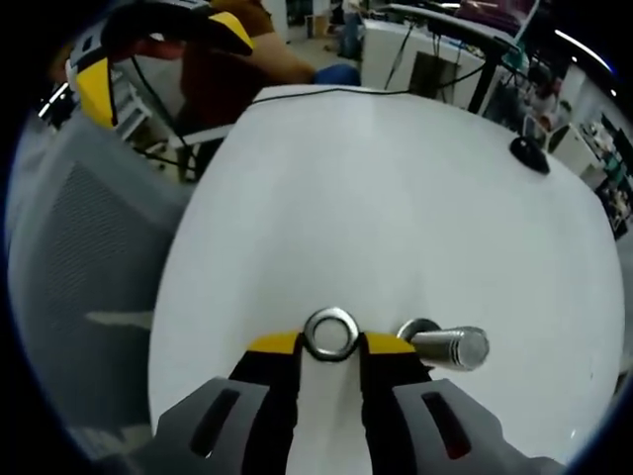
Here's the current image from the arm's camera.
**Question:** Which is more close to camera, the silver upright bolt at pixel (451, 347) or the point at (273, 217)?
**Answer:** the silver upright bolt at pixel (451, 347)

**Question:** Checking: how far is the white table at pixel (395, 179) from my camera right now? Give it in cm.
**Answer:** ~17.7 cm

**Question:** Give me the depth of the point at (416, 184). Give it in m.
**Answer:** ~0.174 m

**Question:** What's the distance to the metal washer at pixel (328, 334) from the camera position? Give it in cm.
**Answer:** ~12.4 cm

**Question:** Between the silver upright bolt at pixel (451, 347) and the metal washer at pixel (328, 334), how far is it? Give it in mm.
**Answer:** ~78 mm

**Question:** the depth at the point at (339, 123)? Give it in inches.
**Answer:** ~8.6 in

